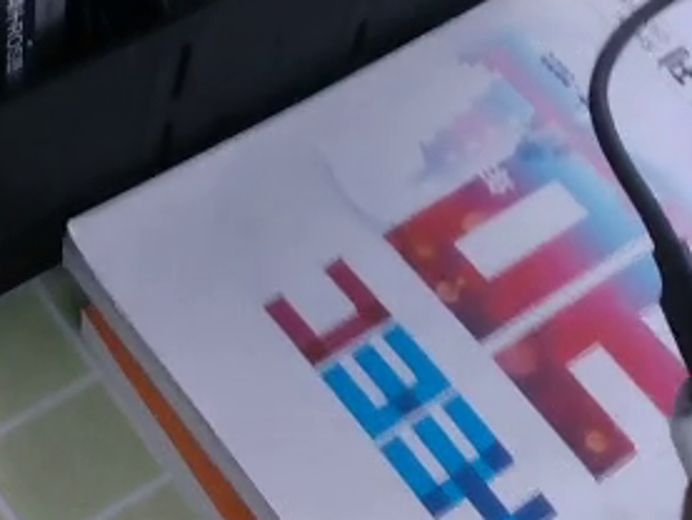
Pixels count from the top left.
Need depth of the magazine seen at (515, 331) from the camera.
Around 49.2cm.
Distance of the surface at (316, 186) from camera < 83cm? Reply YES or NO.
YES.
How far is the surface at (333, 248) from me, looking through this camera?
Around 48.8cm.
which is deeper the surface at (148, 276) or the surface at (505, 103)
The surface at (505, 103).
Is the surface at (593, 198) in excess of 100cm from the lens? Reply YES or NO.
NO.
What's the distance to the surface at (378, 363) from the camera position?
Around 47.2cm.
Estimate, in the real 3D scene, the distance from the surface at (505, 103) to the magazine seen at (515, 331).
Around 9.1cm.
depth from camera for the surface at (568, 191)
Around 52.7cm.
